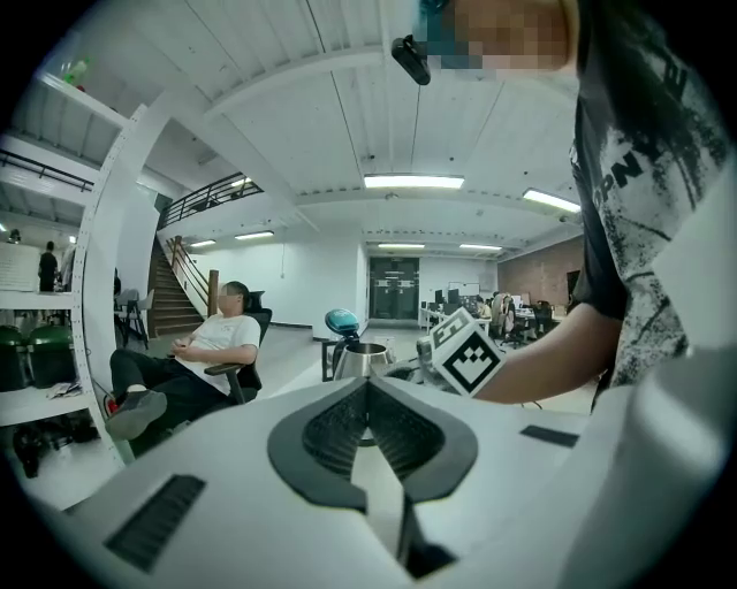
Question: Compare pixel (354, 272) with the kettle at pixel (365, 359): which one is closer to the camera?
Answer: kettle at pixel (365, 359)

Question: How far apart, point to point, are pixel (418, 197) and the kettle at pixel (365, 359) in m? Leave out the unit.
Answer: 2.88

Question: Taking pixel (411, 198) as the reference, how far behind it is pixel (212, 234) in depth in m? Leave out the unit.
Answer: 1.52

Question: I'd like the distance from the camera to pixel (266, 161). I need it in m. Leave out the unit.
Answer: 1.87

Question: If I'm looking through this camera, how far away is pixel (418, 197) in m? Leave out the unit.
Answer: 2.52

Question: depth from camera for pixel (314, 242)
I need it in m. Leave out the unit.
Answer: 4.07

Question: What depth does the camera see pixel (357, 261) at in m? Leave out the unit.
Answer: 3.98

